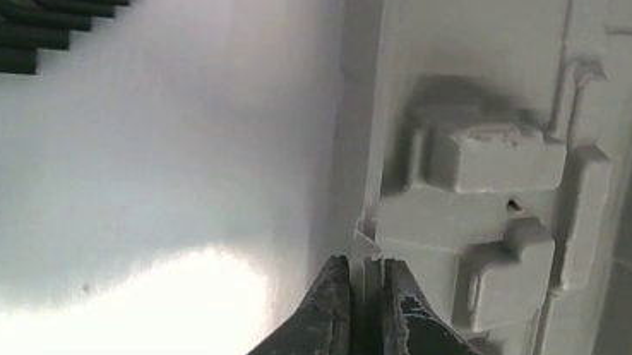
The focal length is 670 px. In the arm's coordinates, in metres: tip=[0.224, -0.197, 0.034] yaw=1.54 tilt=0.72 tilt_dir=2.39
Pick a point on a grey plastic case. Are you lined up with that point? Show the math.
Grey plastic case: at (555, 19)
Where the gripper would land, going straight down: (321, 240)
Offset right in the image ≈ 0.061 m
Offset up in the image ≈ 0.051 m
Image right, in the arm's axes = (cos(yaw), sin(yaw)) = (cos(1.54), sin(1.54)) = (0.031, 1.000)
Image up, in the arm's axes = (-sin(yaw), cos(yaw)) = (-1.000, 0.031)
Move = offset right * image right + offset up * image up = 0.061 * (0.031, 1.000) + 0.051 * (-1.000, 0.031) = (-0.049, 0.063) m
New position = tip + move = (0.224, -0.197) + (-0.049, 0.063) = (0.175, -0.134) m
Distance to move = sqrt((-0.049)^2 + 0.063^2) = 0.080 m
Lined up (within 0.02 m)? 0.080 >= 0.02, so no
